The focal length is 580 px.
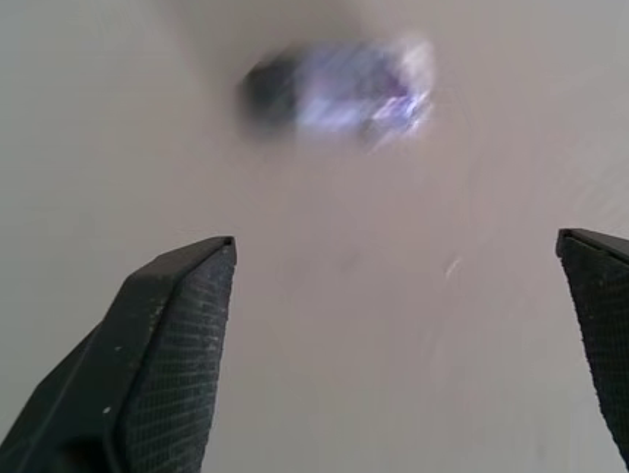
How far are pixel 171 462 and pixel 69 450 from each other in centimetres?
1.7

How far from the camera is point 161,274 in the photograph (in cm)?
8.0

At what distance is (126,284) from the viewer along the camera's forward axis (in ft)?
0.262

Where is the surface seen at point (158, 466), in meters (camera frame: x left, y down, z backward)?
(0.018, 0.027, -0.070)

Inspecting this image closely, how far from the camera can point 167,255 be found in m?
0.092

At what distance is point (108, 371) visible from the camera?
66mm

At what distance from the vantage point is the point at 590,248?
0.091 metres

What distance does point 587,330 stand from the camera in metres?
0.094

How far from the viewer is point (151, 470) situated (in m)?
0.068

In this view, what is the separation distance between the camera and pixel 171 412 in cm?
7.3

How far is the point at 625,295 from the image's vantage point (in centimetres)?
7.9

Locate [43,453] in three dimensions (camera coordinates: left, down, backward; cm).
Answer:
(2.6, 2.1, -5.9)

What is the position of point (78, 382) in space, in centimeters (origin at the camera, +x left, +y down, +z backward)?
(2.6, 1.6, -6.5)
